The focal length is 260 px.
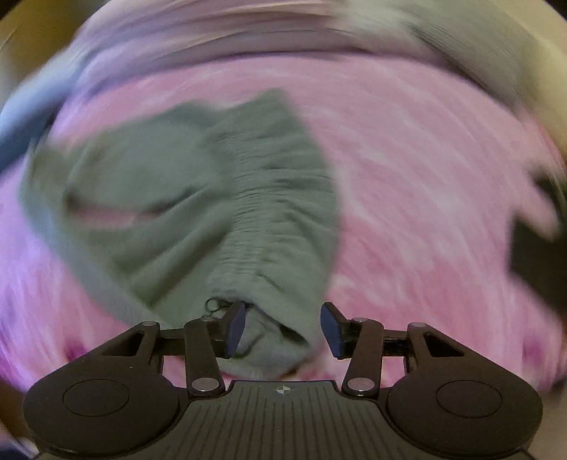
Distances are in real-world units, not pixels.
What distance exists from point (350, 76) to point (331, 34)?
14.1 cm

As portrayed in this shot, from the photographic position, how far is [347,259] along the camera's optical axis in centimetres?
30.5

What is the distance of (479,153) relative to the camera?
1.320 feet

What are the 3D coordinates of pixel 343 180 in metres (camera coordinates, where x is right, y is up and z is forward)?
(0.096, 0.090, 0.377)

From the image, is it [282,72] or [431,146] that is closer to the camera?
[431,146]

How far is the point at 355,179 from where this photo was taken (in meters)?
0.378

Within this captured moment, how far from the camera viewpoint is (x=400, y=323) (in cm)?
26.6

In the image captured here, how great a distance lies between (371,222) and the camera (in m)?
0.332

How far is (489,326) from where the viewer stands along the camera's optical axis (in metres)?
0.252

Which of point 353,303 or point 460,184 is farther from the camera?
point 460,184

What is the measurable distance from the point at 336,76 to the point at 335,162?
0.298m

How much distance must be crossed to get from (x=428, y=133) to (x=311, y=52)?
386 millimetres

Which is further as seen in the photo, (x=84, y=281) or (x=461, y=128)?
(x=461, y=128)

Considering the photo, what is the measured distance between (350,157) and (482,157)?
0.997 ft

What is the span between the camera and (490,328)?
0.823 ft

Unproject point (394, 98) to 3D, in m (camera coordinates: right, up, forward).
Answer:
(0.258, 0.321, 0.483)

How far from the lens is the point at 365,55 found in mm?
562
